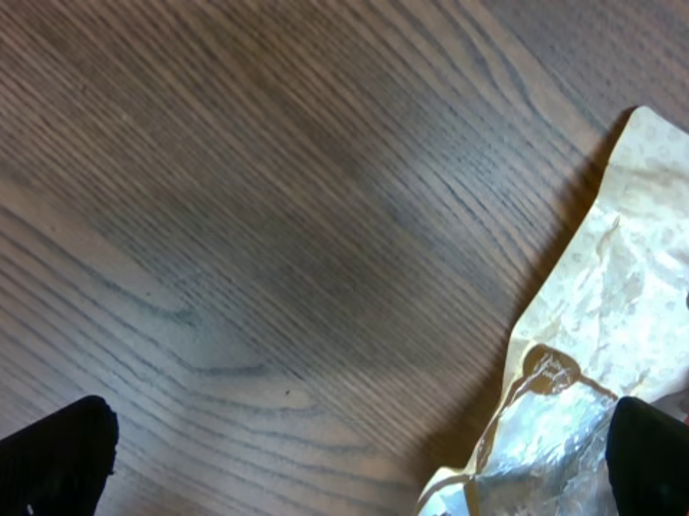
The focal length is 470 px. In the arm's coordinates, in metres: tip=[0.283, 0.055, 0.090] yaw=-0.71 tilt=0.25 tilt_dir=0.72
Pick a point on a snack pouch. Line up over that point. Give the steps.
Snack pouch: pixel (679, 278)
Where the gripper would land: (342, 291)
Offset right in the picture ~ 0.121 m
Offset up in the picture ~ 0.012 m
Picture right, in the arm's axes = (cos(yaw), sin(yaw)) = (cos(-0.71), sin(-0.71)) = (0.758, -0.652)
Picture up, in the arm's axes = (-sin(yaw), cos(yaw)) = (0.652, 0.758)
Move = offset right * picture right + offset up * picture up = 0.121 * (0.758, -0.652) + 0.012 * (0.652, 0.758) = (0.100, -0.070) m
Goal = tip + move = (0.283, 0.055) + (0.100, -0.070) = (0.383, -0.015) m
Distance to move = sqrt(0.100**2 + (-0.070)**2) = 0.122 m
Already lined up (within 0.02 m)? 0.122 >= 0.02, so no
